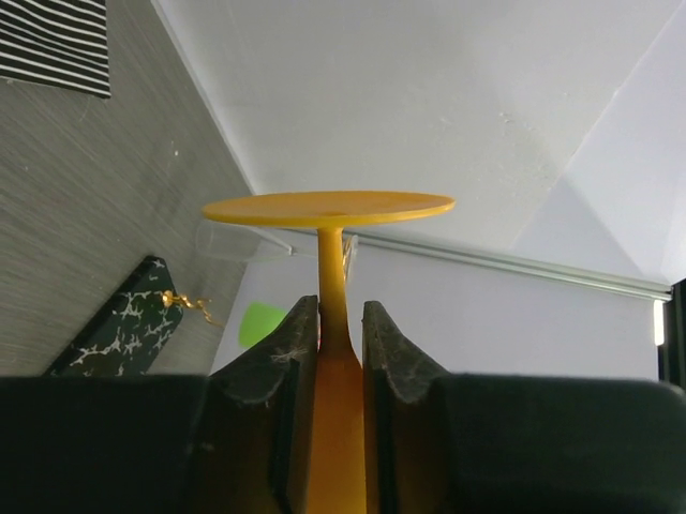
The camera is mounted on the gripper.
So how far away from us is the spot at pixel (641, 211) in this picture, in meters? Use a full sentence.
Seen from the camera, the spot at pixel (641, 211) lies at a depth of 0.710 meters.
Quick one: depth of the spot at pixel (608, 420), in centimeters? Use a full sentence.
Looking through the camera, the spot at pixel (608, 420) is about 3.2 centimeters away.
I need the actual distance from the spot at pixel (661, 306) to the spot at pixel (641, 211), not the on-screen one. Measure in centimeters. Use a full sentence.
The vector from the spot at pixel (661, 306) to the spot at pixel (641, 211) has a length of 37.0 centimeters.
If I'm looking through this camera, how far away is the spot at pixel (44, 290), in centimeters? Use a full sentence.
The distance from the camera to the spot at pixel (44, 290) is 43.8 centimeters.
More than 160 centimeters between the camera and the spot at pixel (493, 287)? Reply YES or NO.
NO
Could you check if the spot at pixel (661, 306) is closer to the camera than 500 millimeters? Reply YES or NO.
NO
